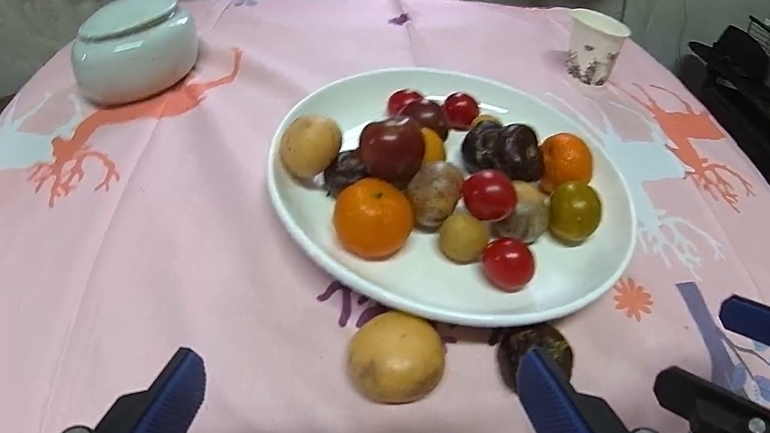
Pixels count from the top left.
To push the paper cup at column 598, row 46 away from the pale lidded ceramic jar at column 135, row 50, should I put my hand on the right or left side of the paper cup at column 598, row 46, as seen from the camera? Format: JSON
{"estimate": "left"}
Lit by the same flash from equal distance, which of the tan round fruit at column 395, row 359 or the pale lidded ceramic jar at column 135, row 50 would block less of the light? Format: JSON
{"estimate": "the tan round fruit"}
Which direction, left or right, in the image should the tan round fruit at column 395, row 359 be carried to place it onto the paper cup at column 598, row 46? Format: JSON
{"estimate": "right"}
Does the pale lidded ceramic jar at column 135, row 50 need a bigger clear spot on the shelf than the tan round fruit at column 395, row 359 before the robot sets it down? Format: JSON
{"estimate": "yes"}
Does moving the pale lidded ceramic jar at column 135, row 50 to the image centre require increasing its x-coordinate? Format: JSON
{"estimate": "yes"}
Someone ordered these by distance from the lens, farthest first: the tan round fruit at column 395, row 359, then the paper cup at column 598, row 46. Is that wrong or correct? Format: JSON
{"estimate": "wrong"}
